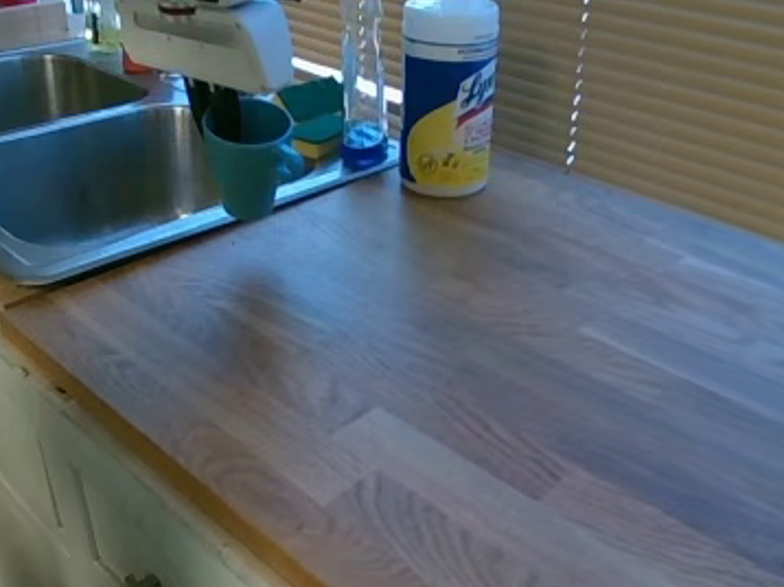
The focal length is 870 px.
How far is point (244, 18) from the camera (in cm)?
70.6
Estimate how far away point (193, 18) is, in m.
0.76
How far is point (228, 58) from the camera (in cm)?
75.1
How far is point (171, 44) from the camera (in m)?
0.79
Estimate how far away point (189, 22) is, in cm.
76.5
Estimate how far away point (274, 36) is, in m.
0.73
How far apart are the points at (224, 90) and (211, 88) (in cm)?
1.3
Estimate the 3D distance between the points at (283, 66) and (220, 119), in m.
0.10
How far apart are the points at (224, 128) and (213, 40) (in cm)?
9.4
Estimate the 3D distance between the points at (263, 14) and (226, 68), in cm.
6.6
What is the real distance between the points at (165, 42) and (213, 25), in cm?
7.5
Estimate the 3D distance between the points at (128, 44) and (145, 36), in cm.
3.4
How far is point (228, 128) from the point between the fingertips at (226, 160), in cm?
4.3
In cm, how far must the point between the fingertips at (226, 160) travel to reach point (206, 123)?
4.5
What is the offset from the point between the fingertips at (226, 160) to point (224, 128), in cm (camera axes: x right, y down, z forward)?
0.5, -2.4, -3.9
